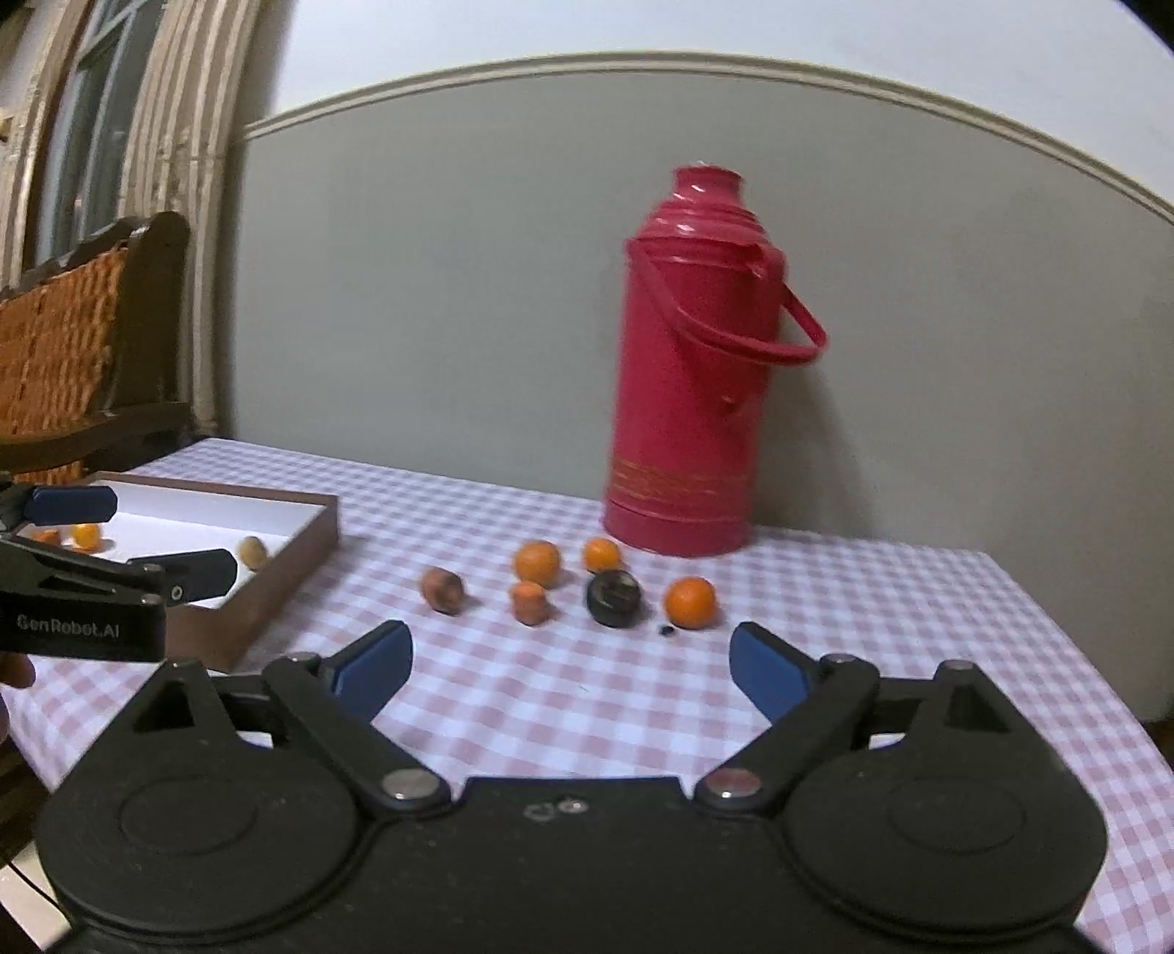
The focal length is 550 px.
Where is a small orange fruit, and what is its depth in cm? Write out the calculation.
Position in the image: (690, 601)
Endpoints: (663, 603), (717, 603)
Span in the image = 717 - 663 = 54 px
Physical span ~ 3.8 cm
Distance = focal length * physical span / span in the image = 550 * 3.8 / 54 = 38.7 cm
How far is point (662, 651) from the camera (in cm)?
34.9
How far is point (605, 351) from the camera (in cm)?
62.4
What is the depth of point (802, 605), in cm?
41.4
